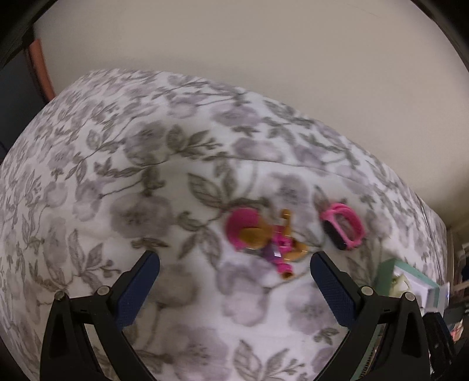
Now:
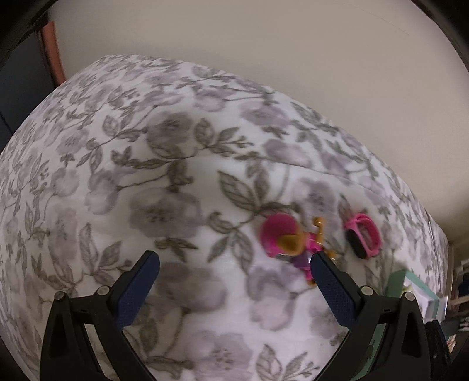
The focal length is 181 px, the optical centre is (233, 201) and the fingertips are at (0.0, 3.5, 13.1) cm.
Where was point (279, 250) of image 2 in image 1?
[243, 244]
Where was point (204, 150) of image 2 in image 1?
[175, 155]
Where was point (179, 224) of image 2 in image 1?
[152, 225]
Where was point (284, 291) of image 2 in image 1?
[255, 285]
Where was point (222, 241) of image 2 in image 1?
[191, 238]
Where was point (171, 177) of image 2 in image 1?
[145, 183]
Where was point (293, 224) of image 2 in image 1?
[255, 218]
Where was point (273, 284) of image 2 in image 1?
[243, 278]
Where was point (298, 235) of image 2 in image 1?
[262, 228]
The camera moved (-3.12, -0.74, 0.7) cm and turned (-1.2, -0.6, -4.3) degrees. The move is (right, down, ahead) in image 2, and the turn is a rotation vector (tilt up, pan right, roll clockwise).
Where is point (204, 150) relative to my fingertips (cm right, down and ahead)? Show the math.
Same point in image 1: (175, 155)
Lens distortion: too large to triangulate
Depth by eye ≈ 20.2 cm
Right of the camera ≈ -3.4 cm
Down from the camera ≈ -5.9 cm
Offset = (right, down, depth) − fingertips = (-3.4, -5.9, 20.2) − (0.0, 3.5, 13.1) = (-3.4, -9.4, 7.1) cm
Is that point where the fingertips would close? no
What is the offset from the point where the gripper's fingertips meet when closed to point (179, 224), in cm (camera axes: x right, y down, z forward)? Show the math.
Same point in image 1: (152, 225)
Lens distortion: too large to triangulate
Depth by eye ≈ 16.5 cm
Right of the camera ≈ -5.2 cm
Down from the camera ≈ 2.2 cm
Offset = (right, down, depth) − fingertips = (-5.2, 2.2, 16.5) − (0.0, 3.5, 13.1) = (-5.2, -1.3, 3.4) cm
Is that point where the fingertips would close? no
